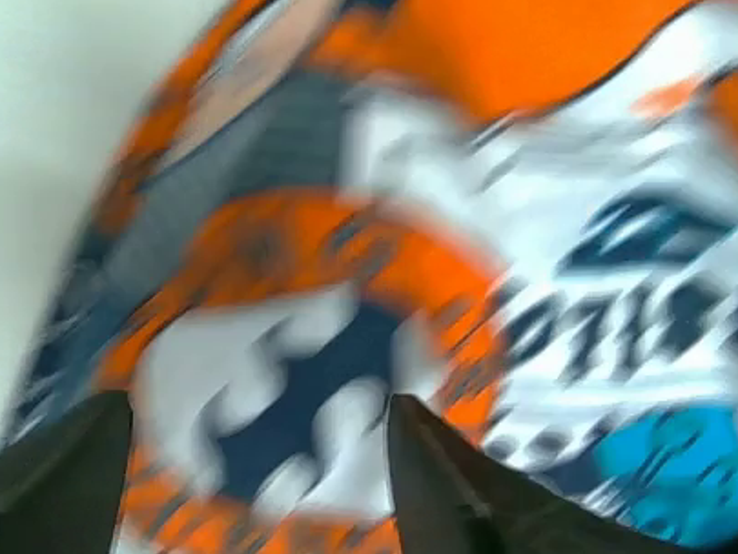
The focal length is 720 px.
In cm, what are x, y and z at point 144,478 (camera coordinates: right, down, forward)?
(-7.6, 6.8, 23.2)

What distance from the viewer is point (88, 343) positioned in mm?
204

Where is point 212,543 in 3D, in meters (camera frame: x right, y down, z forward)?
(-0.057, 0.098, 0.252)

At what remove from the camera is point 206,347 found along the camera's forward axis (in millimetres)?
212

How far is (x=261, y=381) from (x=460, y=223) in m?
0.077

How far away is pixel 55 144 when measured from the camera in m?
0.176

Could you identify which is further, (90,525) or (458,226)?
(458,226)

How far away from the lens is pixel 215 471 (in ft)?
0.775

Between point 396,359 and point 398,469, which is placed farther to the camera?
point 396,359

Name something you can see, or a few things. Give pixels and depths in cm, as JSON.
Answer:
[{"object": "shorts", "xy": [314, 376], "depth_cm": 22.4}]

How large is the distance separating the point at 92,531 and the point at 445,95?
5.03 inches

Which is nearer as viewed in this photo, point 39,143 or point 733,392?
point 39,143

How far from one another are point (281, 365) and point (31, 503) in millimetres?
136

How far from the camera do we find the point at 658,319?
23.9cm

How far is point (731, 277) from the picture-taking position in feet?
0.775

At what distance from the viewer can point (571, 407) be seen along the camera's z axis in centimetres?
25.1

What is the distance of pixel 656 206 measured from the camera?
21.7 cm

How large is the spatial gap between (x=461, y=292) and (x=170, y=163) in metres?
0.091
